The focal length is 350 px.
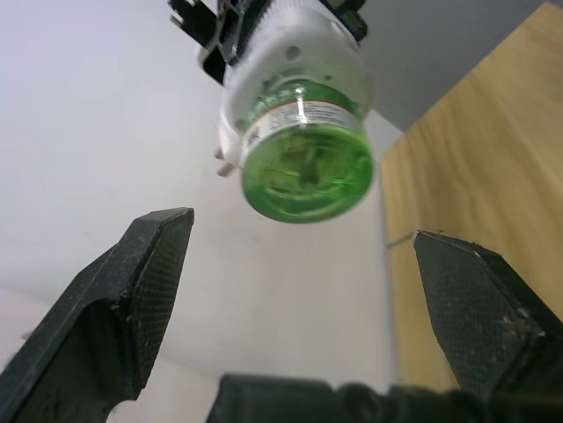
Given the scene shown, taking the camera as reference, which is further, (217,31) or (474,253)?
(217,31)

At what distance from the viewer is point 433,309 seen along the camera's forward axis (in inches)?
3.57

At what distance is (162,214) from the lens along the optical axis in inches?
3.51

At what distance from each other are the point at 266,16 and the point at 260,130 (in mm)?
51

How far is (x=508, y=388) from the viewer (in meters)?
0.064

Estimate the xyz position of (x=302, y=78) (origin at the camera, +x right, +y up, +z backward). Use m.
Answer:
(0.007, 0.047, -0.122)

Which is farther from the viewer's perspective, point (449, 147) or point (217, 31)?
point (449, 147)

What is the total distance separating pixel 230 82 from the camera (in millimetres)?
130

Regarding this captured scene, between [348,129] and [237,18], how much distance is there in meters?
0.079

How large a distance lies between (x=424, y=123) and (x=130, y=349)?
0.591 meters

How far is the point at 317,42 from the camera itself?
11.9cm

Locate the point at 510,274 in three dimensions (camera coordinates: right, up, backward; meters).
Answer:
(0.052, -0.014, -0.078)

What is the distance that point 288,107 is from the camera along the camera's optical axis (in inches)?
4.39

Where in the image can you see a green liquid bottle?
(304,159)

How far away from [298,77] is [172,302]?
8.6 cm

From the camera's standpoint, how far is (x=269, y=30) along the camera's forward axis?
0.395 ft

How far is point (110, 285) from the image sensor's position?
0.204ft

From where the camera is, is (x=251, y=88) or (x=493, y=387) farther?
(x=251, y=88)
